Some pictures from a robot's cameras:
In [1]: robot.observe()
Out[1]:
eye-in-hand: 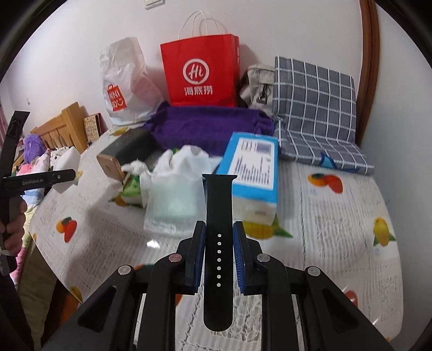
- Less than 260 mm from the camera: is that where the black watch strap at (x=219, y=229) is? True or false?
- true
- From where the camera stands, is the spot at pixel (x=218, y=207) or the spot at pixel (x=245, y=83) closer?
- the spot at pixel (x=218, y=207)
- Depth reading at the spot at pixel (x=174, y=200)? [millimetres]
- 235 mm
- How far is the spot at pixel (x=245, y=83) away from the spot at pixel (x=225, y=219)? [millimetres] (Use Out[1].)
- 516 mm
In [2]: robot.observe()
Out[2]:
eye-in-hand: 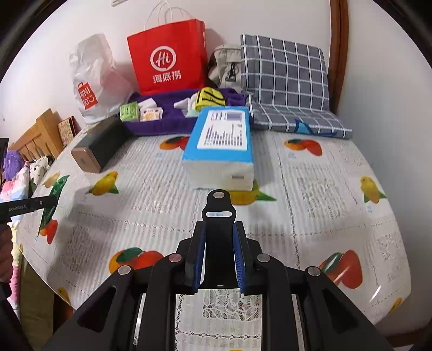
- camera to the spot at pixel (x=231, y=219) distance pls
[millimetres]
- 122 mm
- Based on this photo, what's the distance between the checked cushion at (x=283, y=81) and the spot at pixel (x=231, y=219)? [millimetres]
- 427 mm
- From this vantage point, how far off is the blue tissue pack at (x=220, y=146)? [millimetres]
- 209 mm
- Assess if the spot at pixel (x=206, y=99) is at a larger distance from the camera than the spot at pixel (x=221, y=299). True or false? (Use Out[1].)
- true
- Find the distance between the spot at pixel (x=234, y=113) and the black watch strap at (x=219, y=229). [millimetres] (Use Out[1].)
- 444 mm
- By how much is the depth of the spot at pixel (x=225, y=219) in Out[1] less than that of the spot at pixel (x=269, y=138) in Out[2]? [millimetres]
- 191 mm
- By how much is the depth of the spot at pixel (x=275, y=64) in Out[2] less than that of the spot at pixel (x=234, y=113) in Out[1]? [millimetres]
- 140 mm
